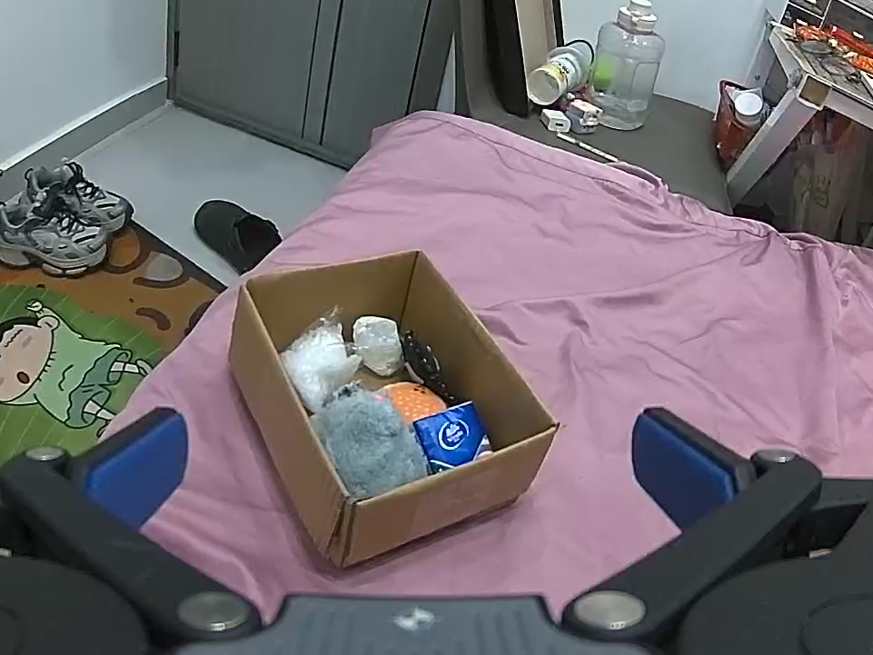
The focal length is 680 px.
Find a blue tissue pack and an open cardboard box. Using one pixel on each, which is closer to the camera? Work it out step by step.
Blue tissue pack: pixel (451, 435), depth ~ 48.4 cm
Open cardboard box: pixel (448, 486), depth ~ 40.4 cm
Comparison: 40.4 < 48.4
Closer: open cardboard box
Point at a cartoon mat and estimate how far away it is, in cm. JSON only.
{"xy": [30, 363], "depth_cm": 103.9}
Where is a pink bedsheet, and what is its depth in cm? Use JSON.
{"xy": [649, 282], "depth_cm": 73.0}
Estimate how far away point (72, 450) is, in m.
0.931
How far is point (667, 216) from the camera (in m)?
0.832
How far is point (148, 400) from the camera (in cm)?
50.7
